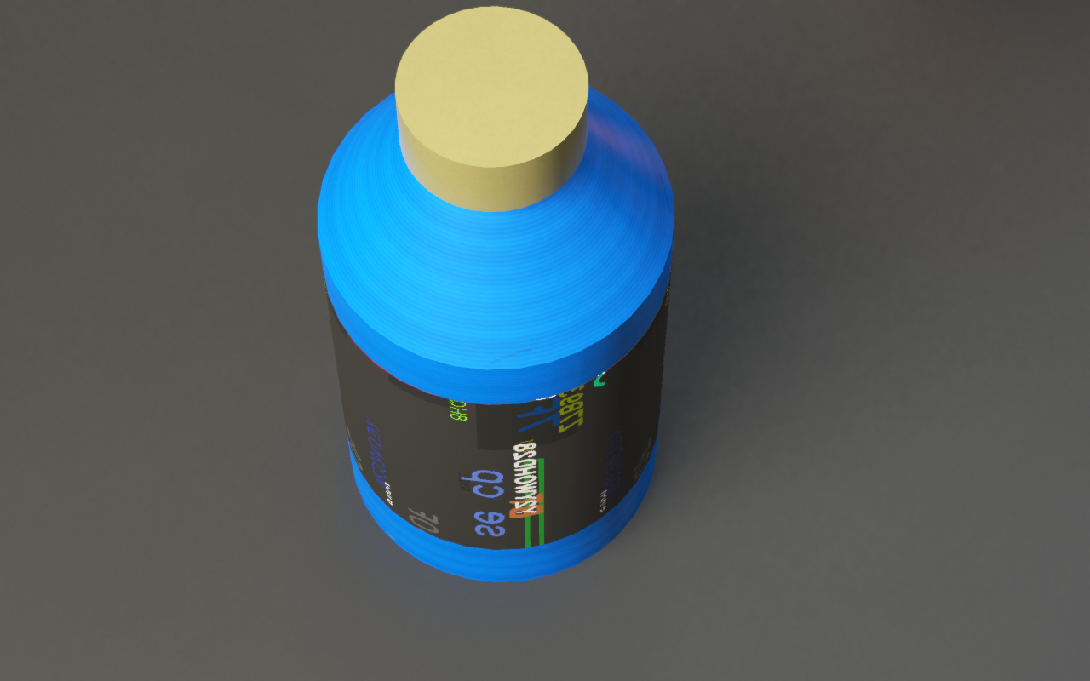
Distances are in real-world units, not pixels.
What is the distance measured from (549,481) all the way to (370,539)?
54 mm

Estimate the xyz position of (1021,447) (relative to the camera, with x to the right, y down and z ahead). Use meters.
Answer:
(0.093, 0.021, 0.525)

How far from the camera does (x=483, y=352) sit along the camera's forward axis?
0.435m

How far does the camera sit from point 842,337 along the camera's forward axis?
0.536 meters

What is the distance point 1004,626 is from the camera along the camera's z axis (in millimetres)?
507

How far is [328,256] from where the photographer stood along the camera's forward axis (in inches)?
17.53

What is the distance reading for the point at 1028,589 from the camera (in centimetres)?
51.0

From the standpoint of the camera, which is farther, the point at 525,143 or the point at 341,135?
the point at 341,135

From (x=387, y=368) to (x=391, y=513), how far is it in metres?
0.062

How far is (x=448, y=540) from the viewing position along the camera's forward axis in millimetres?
498

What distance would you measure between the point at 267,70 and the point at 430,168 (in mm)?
159

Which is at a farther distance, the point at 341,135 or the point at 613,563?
the point at 341,135

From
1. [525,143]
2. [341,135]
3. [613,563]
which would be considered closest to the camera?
[525,143]

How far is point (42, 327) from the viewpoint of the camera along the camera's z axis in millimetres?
538

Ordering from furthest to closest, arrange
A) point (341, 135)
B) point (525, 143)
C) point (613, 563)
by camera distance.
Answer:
1. point (341, 135)
2. point (613, 563)
3. point (525, 143)

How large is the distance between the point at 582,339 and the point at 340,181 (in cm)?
4.9

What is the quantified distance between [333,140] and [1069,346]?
0.511 feet

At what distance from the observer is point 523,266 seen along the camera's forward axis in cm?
42.8

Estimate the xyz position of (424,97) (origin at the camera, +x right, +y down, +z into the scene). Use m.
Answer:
(-0.019, -0.038, 0.416)

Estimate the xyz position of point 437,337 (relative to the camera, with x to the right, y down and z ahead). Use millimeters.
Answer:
(-17, 0, 435)

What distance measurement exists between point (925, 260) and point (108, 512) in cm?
17.0

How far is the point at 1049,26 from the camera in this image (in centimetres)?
57.3

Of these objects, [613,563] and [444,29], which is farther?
[613,563]
